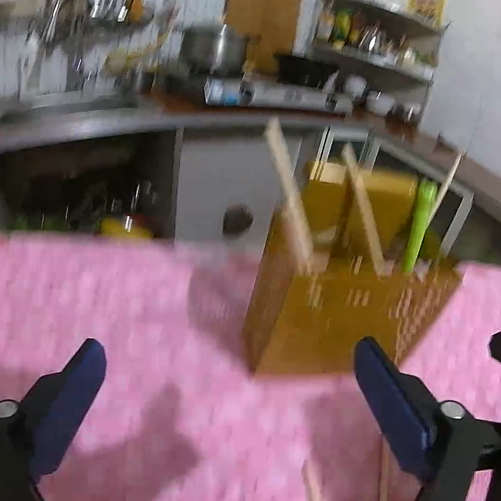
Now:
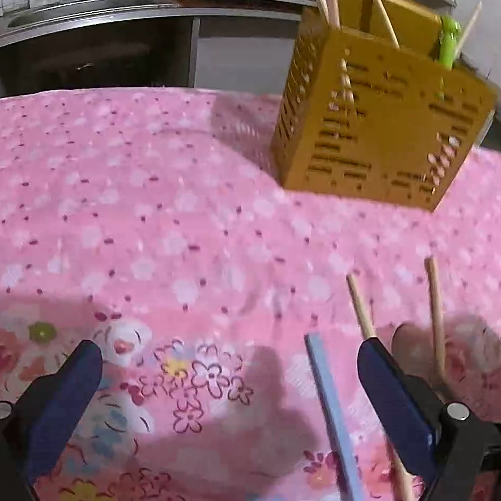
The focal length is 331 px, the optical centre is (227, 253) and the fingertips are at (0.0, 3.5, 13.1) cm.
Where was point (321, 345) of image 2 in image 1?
out of view
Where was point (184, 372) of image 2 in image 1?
out of view
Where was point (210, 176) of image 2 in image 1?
[187, 375]
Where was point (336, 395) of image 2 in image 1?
out of view
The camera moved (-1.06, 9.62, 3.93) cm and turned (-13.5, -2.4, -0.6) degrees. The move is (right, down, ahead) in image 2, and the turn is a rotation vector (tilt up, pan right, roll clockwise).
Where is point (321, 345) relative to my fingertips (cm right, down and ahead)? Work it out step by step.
In image 1: out of view, so can't triangulate
Estimated depth ≈ 16.9 cm
Right of the camera ≈ 5.1 cm
Down from the camera ≈ 5.0 cm
Offset = (right, down, depth) − fingertips = (5.1, 5.0, 16.9) − (0.0, 3.5, 13.1) = (5.1, 1.5, 3.8) cm
Is that point where the fingertips would close? no
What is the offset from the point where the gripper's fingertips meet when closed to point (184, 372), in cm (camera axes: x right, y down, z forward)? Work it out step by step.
In image 1: out of view, so can't triangulate
Estimated depth ≈ 15.1 cm
Right of the camera ≈ -2.1 cm
Down from the camera ≈ 5.7 cm
Offset = (right, down, depth) − fingertips = (-2.1, 5.7, 15.1) − (0.0, 3.5, 13.1) = (-2.1, 2.2, 2.0) cm
Is that point where the fingertips would close? no
